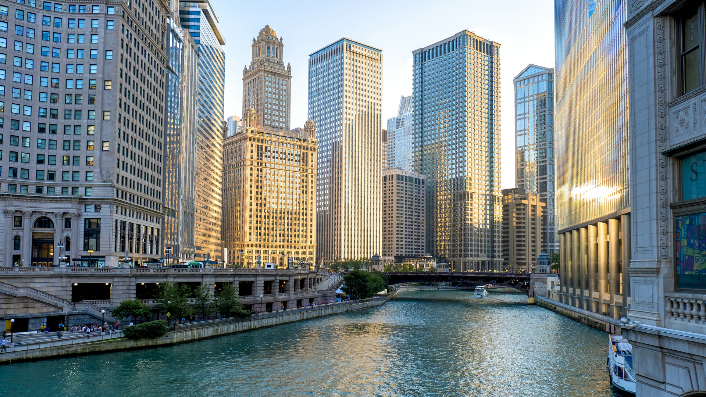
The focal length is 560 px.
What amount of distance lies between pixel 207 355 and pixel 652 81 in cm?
6205

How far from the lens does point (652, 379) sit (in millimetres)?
18031

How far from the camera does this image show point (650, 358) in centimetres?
1816

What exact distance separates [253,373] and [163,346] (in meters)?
19.7

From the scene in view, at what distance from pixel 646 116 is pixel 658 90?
95 cm

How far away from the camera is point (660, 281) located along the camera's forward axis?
17.9 metres

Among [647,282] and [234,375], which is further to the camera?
[234,375]

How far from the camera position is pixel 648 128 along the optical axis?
19.1 m

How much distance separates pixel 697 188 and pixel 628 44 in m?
6.97

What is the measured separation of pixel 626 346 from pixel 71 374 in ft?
182

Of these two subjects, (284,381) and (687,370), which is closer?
(687,370)

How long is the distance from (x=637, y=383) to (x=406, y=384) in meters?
40.5

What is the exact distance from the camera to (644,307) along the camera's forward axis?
725 inches

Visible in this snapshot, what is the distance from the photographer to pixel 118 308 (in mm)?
76625

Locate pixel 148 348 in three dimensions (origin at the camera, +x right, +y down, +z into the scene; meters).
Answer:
(-26.09, 19.19, 72.00)

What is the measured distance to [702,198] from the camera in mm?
16469

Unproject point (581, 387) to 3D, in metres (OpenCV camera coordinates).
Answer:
(22.35, 18.57, 55.22)

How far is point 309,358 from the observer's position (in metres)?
68.9

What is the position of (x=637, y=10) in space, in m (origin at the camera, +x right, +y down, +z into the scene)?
(10.12, -6.68, 20.06)

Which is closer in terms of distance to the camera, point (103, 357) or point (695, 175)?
point (695, 175)

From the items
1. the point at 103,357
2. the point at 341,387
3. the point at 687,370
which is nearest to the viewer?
the point at 687,370

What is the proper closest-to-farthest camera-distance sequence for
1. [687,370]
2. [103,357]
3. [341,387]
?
1. [687,370]
2. [341,387]
3. [103,357]

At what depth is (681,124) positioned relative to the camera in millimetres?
17688
